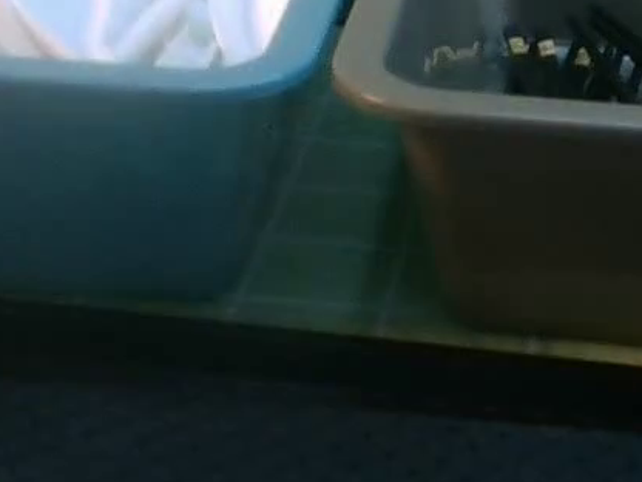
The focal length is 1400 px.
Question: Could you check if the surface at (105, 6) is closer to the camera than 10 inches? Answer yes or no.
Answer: no

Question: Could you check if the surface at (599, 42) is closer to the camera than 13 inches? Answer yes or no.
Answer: no

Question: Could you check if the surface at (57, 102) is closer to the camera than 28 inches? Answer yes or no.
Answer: yes

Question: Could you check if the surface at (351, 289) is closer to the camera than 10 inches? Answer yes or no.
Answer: no

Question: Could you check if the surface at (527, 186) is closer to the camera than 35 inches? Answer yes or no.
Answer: yes

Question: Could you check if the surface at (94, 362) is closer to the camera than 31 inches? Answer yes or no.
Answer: yes

